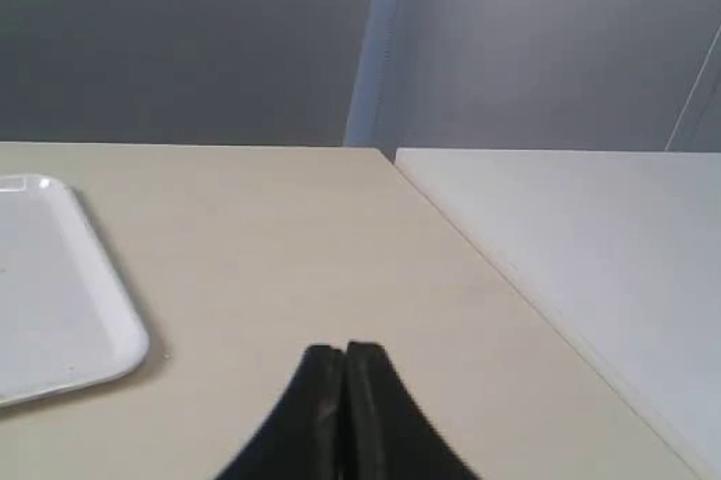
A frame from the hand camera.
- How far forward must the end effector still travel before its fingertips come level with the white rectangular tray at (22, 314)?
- 27.2 cm.
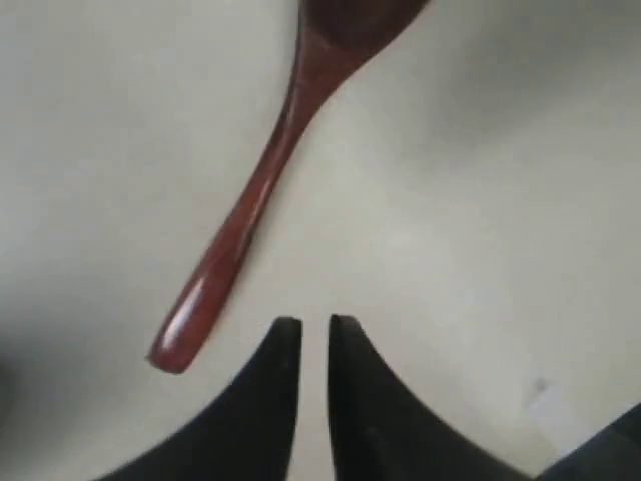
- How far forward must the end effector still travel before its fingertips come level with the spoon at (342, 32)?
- 6.1 cm.
